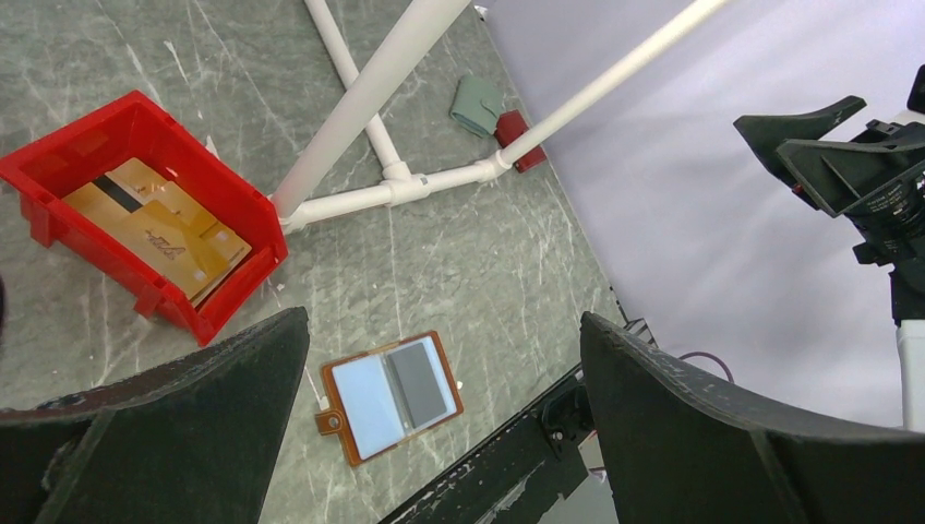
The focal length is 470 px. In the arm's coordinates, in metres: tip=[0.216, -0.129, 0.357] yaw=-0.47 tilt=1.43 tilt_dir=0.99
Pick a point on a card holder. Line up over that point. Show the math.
Card holder: at (389, 384)
Spot straight below the gripper: (195, 443)
Error right in the image ≈ 0.175 m
Error up in the image ≈ 0.079 m
Image right, in the arm's axes = (cos(yaw), sin(yaw)) = (cos(-0.47), sin(-0.47)) = (0.892, -0.453)
Image up, in the arm's axes = (-sin(yaw), cos(yaw)) = (0.453, 0.892)
Move = error right × image right + error up × image up = 0.175 × (0.892, -0.453) + 0.079 × (0.453, 0.892) = (0.192, -0.009) m
New position = tip + move = (0.216, -0.129) + (0.192, -0.009) = (0.408, -0.138) m
Distance to move = √(0.192² + (-0.009)²) = 0.192 m
Lined up before the move (within 0.02 m)? 0.192 ≥ 0.02, so no
